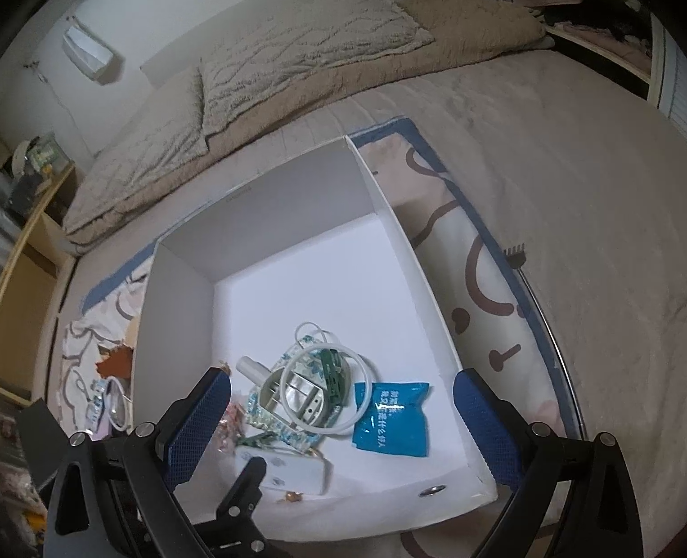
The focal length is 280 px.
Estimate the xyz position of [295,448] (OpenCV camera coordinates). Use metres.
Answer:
(-0.043, 0.151, 0.212)

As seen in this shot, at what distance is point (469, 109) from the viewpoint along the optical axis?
429 mm

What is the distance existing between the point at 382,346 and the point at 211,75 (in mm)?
688

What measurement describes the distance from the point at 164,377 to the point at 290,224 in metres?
0.21

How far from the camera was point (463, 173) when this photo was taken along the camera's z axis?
342 millimetres

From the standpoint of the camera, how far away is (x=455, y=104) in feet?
1.45

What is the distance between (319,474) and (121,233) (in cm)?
76.8

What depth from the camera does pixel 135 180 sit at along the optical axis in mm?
537

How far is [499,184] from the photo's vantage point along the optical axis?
1.063ft

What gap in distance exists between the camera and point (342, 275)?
294 millimetres

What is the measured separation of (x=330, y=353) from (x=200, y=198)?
42.1 cm

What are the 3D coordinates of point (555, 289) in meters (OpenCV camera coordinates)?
(0.233, 0.010, 0.239)

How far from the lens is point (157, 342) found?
21.5 centimetres

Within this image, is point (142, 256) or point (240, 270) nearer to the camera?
point (240, 270)

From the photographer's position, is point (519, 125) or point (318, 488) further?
point (519, 125)

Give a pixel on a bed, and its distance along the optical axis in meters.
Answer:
(566, 208), 0.286 meters

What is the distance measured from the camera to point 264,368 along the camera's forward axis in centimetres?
26.1

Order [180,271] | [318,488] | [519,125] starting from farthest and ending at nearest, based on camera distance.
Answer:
[519,125] → [180,271] → [318,488]
